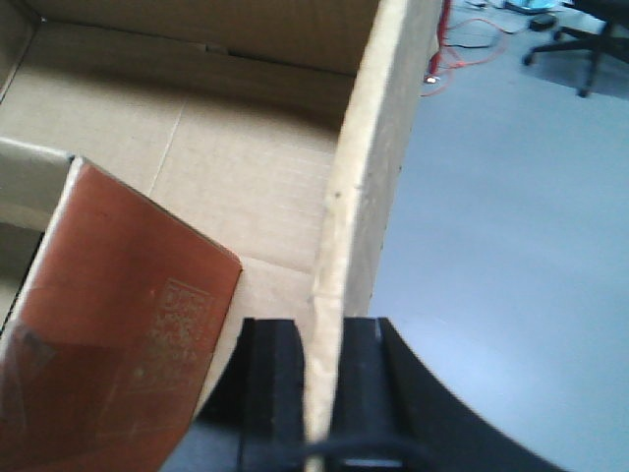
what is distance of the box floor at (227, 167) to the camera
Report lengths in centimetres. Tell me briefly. Looking through the camera, the box floor at (227, 167) is about 30.6 cm away.
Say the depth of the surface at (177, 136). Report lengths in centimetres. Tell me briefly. Seen from the camera, the surface at (177, 136) lies at a depth of 31.8 cm.
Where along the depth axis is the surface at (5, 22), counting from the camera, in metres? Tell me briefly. Relative to the camera, the surface at (5, 22) sits at a depth of 0.311 m.
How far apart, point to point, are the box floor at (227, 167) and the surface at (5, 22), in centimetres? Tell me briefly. The distance of the box floor at (227, 167) from the surface at (5, 22) is about 17.1 cm.
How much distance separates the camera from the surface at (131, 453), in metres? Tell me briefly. The camera sees the surface at (131, 453) at a depth of 0.242 m.
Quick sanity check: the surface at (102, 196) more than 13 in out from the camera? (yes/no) No.
